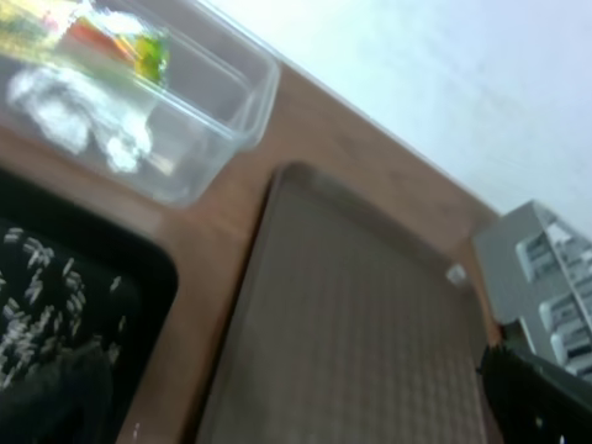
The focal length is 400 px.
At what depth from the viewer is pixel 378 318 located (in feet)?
1.27

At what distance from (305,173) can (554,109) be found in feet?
1.39

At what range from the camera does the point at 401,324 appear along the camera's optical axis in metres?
0.40

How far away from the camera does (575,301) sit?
1.477ft

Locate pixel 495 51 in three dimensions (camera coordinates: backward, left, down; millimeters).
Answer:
(-545, -273, -234)

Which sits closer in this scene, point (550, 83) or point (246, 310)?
point (246, 310)

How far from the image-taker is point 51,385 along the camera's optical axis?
7.7 cm

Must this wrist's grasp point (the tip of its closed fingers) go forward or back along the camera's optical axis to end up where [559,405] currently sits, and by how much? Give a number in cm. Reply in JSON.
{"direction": "back", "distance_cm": 2.9}

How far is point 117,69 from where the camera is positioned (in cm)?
22.8

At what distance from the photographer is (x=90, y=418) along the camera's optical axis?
90mm

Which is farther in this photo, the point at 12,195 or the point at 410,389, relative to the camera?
the point at 410,389

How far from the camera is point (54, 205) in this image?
22.7 centimetres

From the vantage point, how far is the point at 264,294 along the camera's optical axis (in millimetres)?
323

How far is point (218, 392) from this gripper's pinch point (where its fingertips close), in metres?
0.18

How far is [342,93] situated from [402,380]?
1.381 feet

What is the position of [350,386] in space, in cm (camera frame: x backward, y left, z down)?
(-32.1, -4.4, 13.2)

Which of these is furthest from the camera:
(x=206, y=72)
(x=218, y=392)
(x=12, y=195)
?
(x=206, y=72)

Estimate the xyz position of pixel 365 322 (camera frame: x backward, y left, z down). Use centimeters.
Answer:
(-37.3, -6.5, 9.4)

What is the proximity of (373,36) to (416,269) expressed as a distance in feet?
1.05

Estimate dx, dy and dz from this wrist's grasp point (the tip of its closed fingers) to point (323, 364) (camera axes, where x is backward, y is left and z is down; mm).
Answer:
(-223, -23, 79)

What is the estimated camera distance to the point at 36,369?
0.673 ft

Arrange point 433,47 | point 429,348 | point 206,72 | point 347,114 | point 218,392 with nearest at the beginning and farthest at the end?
1. point 218,392
2. point 206,72
3. point 429,348
4. point 433,47
5. point 347,114

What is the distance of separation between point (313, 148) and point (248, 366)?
0.29m

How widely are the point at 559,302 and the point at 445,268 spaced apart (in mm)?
130

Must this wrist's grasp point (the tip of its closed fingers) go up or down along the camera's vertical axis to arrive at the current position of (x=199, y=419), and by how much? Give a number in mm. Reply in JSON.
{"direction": "down", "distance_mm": 87}

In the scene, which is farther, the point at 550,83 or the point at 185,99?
the point at 550,83

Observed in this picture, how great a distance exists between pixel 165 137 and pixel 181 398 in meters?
0.16
